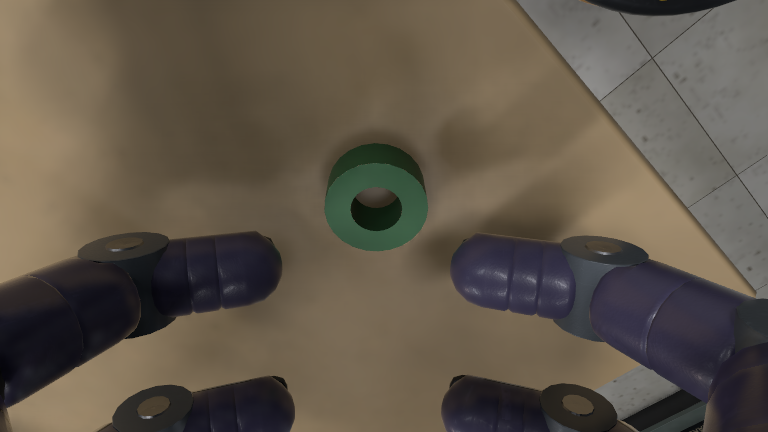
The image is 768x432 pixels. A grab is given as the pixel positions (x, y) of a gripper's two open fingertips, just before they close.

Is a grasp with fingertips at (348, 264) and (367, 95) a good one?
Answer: Yes

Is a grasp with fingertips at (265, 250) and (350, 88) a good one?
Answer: No

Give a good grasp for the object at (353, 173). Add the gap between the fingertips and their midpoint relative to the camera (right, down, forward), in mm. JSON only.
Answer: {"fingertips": [[292, 191], [460, 190]], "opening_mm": 55, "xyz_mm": [-2, -8, 155]}

